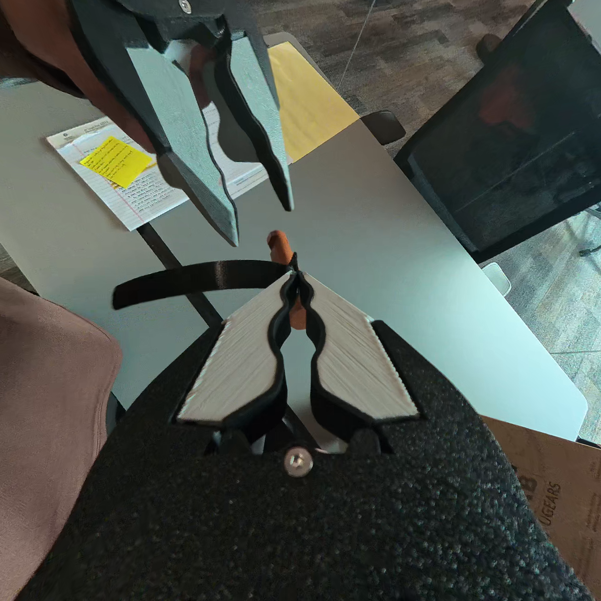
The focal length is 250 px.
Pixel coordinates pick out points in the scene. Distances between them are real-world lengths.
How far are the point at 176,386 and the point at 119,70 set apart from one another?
0.456 ft

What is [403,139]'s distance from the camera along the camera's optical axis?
1817 millimetres

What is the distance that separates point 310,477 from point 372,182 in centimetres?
65.9

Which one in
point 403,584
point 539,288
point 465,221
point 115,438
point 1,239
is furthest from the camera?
point 539,288

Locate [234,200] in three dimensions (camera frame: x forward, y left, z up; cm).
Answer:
(48.6, 12.8, 19.3)

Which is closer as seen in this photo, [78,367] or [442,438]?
[442,438]

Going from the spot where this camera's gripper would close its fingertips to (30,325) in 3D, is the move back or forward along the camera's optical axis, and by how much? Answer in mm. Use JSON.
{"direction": "forward", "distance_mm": 142}

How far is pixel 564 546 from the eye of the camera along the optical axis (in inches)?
10.13

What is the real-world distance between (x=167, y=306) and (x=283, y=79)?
60.1 centimetres

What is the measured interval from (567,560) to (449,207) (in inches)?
33.25

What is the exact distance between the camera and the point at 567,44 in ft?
1.80

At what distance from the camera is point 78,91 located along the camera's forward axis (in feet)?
0.57

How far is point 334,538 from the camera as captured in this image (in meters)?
0.04

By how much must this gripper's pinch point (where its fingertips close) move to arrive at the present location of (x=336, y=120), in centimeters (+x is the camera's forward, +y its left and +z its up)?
(46.9, -8.9, 42.8)

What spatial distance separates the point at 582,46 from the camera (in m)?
0.54

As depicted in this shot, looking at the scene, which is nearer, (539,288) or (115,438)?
(115,438)

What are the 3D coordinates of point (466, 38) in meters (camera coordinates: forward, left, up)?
(2.459, -1.620, 2.554)

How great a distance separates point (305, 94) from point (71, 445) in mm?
787

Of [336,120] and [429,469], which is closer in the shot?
[429,469]

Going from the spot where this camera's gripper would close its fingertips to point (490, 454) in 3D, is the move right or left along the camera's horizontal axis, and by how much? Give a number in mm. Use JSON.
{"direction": "right", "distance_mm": 43}

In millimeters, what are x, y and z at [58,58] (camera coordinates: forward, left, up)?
(134, 129, 129)

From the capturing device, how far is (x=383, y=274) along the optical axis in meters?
0.54

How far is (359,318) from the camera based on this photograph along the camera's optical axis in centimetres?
10.0

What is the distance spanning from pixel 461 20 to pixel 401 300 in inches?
146.15

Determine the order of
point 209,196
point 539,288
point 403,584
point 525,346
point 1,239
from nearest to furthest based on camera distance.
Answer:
point 403,584, point 209,196, point 1,239, point 525,346, point 539,288

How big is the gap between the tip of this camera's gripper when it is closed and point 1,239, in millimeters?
483

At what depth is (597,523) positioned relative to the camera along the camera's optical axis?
25.5 cm
